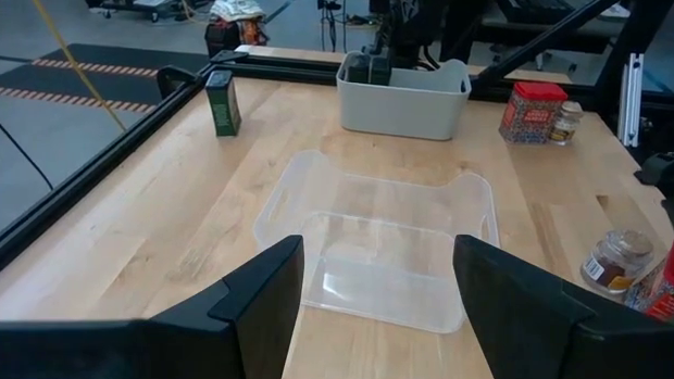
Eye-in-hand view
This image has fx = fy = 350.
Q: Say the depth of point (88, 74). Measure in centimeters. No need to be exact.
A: Around 276 cm.
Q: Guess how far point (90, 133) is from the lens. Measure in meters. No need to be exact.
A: Around 2.13 m.
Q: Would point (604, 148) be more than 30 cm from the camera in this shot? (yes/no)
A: Yes.
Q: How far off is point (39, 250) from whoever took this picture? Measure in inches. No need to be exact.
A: Around 14 in.
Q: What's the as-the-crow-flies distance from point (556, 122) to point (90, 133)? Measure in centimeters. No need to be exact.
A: Around 243 cm.
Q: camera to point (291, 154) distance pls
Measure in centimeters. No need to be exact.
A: Around 51 cm.
